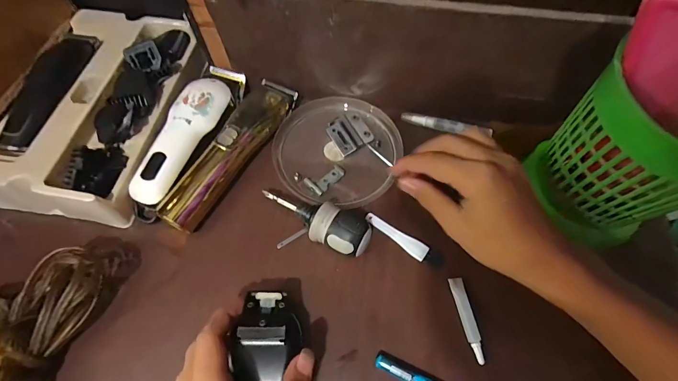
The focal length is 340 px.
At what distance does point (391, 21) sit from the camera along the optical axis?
11.56 inches

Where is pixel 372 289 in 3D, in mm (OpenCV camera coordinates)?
(30, 88, 300)

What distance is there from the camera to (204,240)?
0.317m

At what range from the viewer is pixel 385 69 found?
34.7cm

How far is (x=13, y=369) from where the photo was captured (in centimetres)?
24.4

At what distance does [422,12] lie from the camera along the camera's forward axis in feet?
0.918

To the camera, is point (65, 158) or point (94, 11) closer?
point (65, 158)

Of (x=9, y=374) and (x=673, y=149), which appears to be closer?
(x=673, y=149)

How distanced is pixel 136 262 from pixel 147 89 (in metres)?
0.170

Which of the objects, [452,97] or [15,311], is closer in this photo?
[15,311]

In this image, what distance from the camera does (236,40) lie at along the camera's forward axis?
0.341 m

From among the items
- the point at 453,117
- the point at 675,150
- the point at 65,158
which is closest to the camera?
the point at 675,150

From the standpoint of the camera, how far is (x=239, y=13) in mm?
308

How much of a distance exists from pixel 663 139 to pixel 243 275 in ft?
1.032

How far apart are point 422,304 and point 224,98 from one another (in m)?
0.282

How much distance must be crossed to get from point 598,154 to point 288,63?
288mm

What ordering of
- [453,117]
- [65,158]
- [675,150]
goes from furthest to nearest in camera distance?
1. [453,117]
2. [65,158]
3. [675,150]

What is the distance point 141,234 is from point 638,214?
0.428 meters

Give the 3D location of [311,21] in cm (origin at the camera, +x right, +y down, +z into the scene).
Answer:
(-2.4, -15.1, 30.0)

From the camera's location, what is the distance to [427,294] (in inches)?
11.83

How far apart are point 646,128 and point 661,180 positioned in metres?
0.043

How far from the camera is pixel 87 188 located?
291 mm

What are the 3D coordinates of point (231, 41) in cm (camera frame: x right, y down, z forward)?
(-11.0, -15.1, 34.1)
